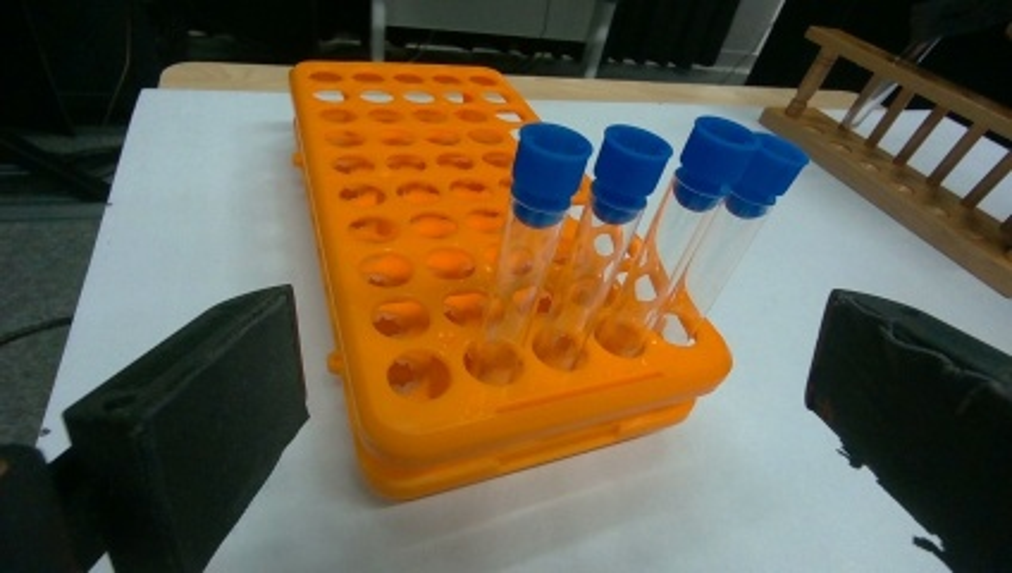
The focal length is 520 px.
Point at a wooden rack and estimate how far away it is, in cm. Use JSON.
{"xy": [943, 216], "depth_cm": 37.6}
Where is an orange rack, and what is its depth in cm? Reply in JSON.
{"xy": [406, 127], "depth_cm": 25.2}
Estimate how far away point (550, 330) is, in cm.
15.7
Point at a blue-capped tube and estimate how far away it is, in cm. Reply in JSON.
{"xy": [633, 156], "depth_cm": 11.3}
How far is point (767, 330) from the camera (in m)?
0.265
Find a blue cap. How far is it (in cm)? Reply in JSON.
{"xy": [552, 149], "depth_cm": 11.3}
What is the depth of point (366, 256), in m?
0.179
